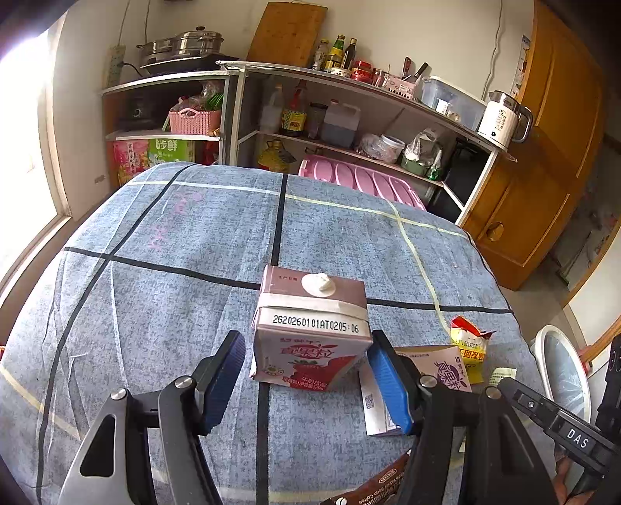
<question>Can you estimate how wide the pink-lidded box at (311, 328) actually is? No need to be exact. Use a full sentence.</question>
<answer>Measured across, the pink-lidded box at (311, 328) comes to 5 centimetres.</answer>
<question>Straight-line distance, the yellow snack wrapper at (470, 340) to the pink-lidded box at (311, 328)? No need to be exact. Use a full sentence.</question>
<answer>The 3D distance between the yellow snack wrapper at (470, 340) and the pink-lidded box at (311, 328) comes to 15 centimetres.</answer>
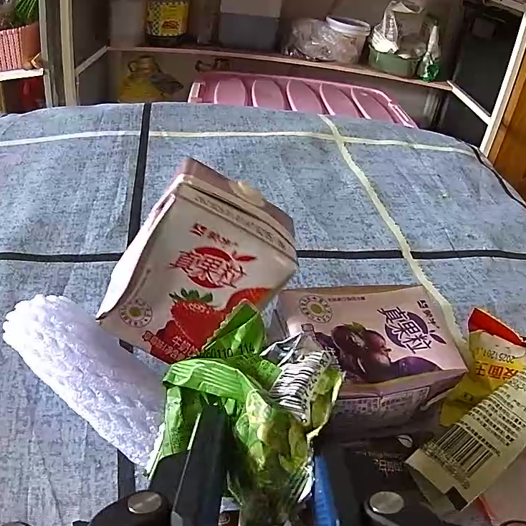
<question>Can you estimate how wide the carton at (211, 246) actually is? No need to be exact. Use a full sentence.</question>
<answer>Measured across, the carton at (211, 246) comes to 4 centimetres.</answer>
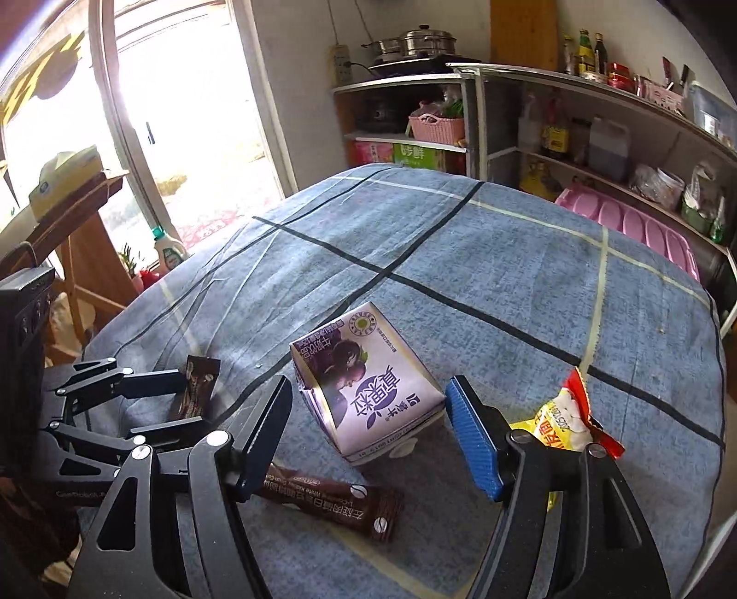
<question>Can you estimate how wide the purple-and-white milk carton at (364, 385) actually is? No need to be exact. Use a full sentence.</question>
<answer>Measured across, the purple-and-white milk carton at (364, 385) comes to 5 centimetres.</answer>
